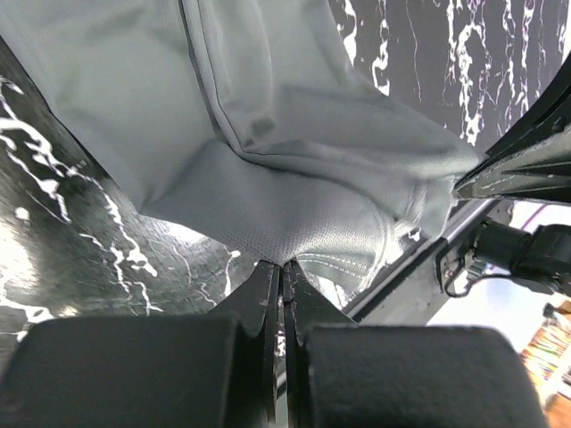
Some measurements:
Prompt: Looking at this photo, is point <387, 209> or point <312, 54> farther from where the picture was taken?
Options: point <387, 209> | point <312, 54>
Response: point <312, 54>

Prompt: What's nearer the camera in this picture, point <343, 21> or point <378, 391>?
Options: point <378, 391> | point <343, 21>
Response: point <378, 391>

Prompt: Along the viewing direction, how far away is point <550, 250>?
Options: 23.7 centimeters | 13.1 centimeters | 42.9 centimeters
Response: 42.9 centimeters

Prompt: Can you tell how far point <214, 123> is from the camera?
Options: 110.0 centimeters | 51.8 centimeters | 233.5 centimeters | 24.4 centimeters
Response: 24.4 centimeters

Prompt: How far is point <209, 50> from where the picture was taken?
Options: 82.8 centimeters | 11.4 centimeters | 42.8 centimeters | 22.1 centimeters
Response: 22.1 centimeters

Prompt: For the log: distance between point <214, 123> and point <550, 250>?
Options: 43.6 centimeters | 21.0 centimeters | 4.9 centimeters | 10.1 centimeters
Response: 43.6 centimeters

